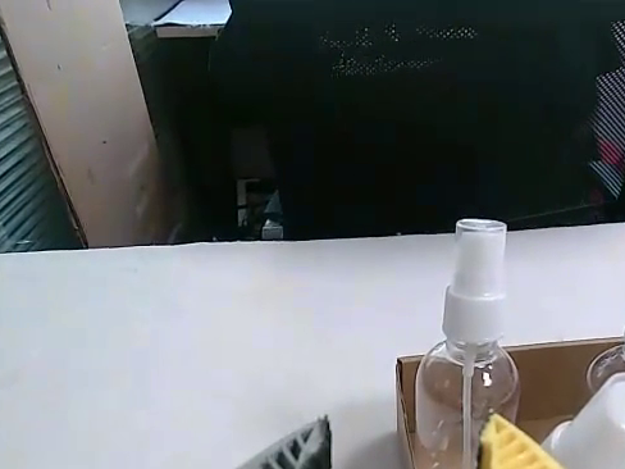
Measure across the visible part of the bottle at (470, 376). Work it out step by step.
True size ≈ 4.2 cm
Edge pixels: (416, 376), (518, 376)
Apparent size = 518 - 416 = 102 px
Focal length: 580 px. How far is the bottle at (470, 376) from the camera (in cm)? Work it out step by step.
Depth = focal length · true size / apparent size = 580 · 4.2 / 102 = 23.9 cm
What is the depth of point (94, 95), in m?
1.17
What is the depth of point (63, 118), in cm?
107.3
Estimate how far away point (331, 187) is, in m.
0.66
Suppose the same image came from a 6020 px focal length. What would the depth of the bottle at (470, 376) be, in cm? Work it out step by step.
Depth = focal length · true size / apparent size = 6020 · 4.2 / 102 = 247.9 cm
